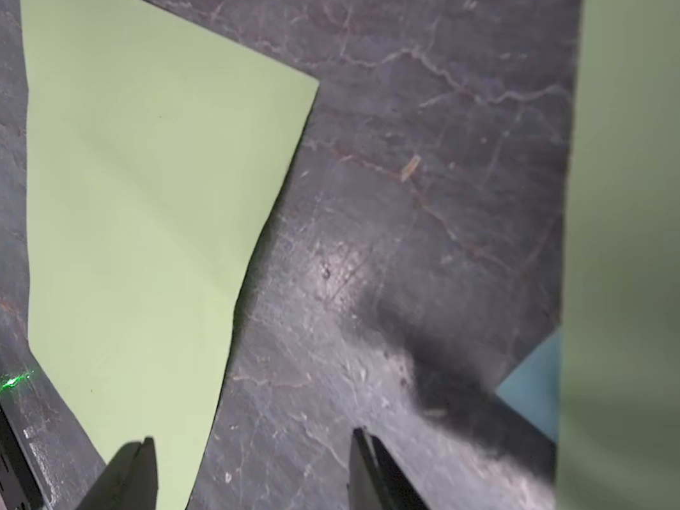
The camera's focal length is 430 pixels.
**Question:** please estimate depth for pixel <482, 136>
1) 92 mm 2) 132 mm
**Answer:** 1)

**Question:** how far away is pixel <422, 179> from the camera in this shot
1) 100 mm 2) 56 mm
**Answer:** 1)

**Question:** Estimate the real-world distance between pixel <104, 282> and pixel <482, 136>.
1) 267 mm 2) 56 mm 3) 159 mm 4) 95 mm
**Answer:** 3)

